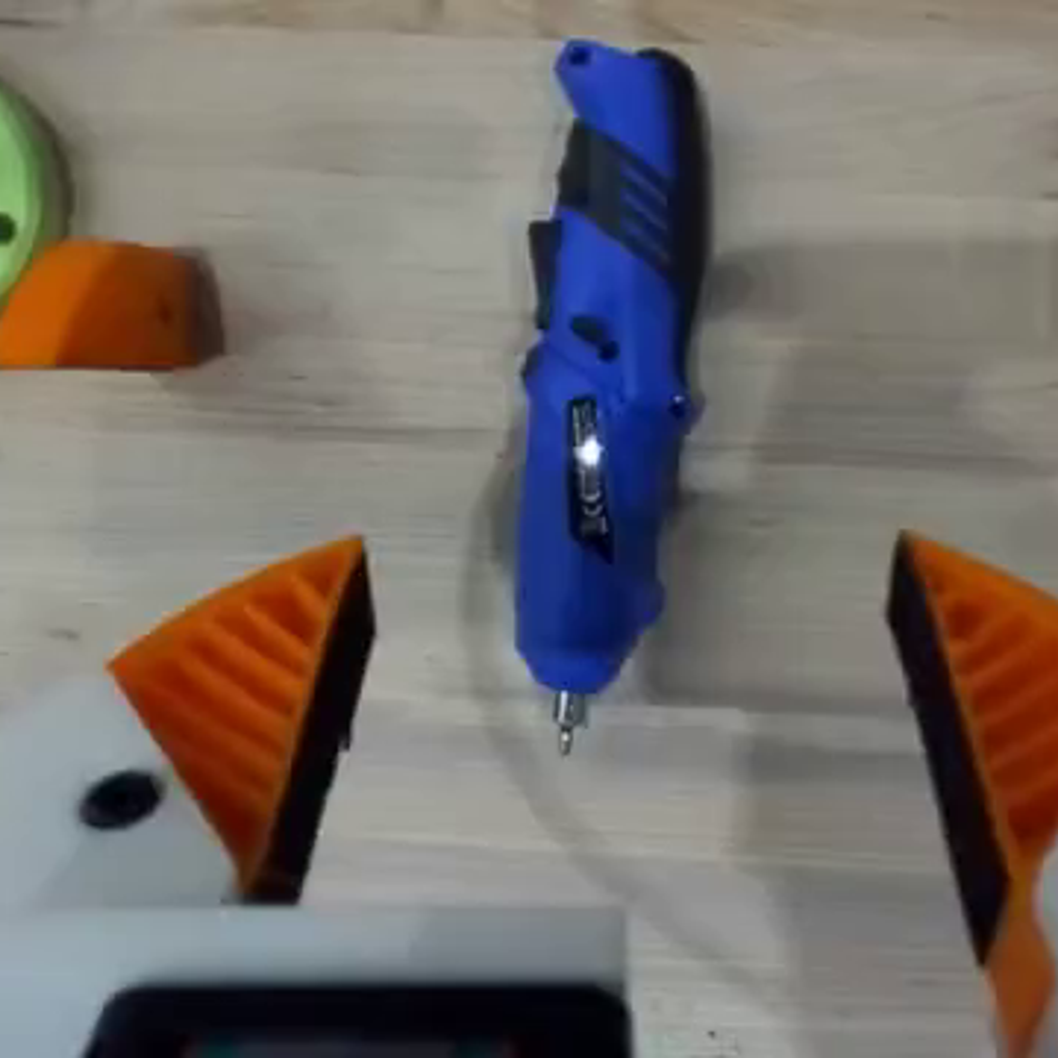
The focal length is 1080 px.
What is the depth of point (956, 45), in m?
0.35
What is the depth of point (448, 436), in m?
0.37
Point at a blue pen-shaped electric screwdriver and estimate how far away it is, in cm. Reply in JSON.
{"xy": [618, 245], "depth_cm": 32.6}
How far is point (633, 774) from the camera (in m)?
0.39
